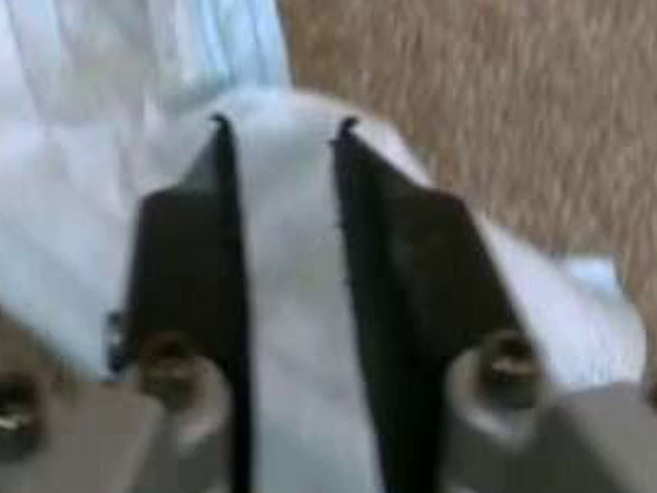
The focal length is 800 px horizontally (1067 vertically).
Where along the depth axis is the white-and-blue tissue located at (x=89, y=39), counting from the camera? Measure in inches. 5.2
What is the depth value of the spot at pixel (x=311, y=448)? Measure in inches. 5.0
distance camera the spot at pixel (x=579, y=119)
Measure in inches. 7.6
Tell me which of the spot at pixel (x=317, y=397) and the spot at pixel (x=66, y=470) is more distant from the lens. spot at pixel (x=317, y=397)
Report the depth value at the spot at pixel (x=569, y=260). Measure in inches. 6.5
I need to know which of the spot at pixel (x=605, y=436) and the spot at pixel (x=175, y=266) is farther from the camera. spot at pixel (x=175, y=266)
